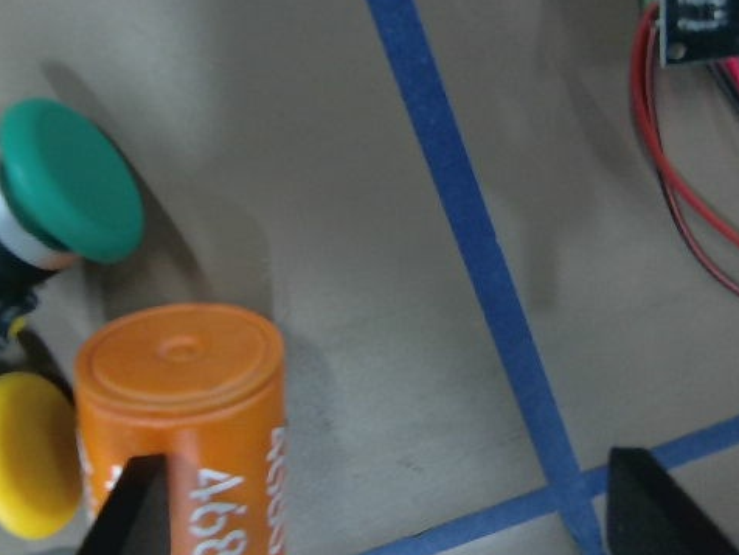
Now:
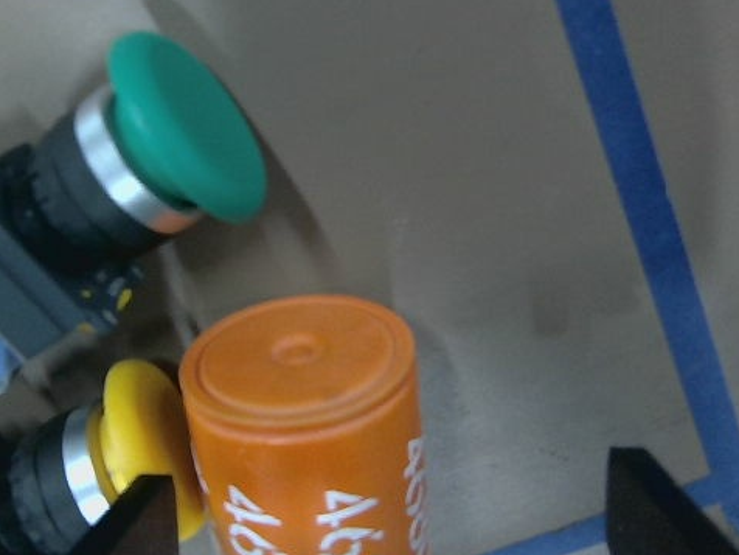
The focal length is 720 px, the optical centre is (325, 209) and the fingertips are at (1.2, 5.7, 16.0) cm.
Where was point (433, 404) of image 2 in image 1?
[302, 421]
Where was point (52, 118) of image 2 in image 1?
out of view
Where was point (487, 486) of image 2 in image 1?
[351, 494]
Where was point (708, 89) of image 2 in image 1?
[526, 153]
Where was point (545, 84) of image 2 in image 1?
[389, 147]
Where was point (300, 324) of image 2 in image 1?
[184, 328]
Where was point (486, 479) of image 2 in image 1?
[351, 488]
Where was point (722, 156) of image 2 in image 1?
[541, 209]
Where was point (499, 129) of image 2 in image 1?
[352, 183]
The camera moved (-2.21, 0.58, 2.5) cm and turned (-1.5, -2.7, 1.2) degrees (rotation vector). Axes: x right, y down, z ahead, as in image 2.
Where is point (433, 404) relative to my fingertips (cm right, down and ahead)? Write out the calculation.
Match in image 1: (302, 421)
Lens distortion: small
Without the rotation = (302, 421) rotated by (1.5, 2.7, -1.2) degrees = (340, 401)
Shift in x = 340 - 433 = -93 px
Pixels from centre = 340 - 325 = 15 px
Depth = (focal length * move right - pixels from centre * move ahead) / shift = (720 * (-2.21) - 15 * 2.5) / (-93) = (-1591.2 - 37.5) / (-93) = -1628.7 / (-93) = 17.5 cm
Right of the camera = (x - centre x) * depth / focal length = (433 - 325) * 17.5 / 720 = 2.6 cm
Down from the camera = (y - centre y) * depth / focal length = (404 - 209) * 17.5 / 720 = 4.7 cm
From the fingertips = (right, down, depth) - fingertips = (2.6, 4.7, 17.5) - (1.2, 5.7, 16.0) = (1.4, -1.0, 1.5) cm
If I closed now, would that point be between the fingertips? no
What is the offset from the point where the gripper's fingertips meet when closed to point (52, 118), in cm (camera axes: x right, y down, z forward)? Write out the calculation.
Match in image 1: out of view, so can't triangulate
Depth by eye ≈ 15.1 cm
Right of the camera = (x - centre x) * depth / focal length = (52 - 325) * 15.1 / 720 = -5.7 cm
Down from the camera = (y - centre y) * depth / focal length = (118 - 209) * 15.1 / 720 = -1.9 cm
From the fingertips = (right, down, depth) - fingertips = (-5.7, -1.9, 15.1) - (1.2, 5.7, 16.0) = (-6.9, -7.6, -0.9) cm
If I closed now, would that point be between the fingertips? no
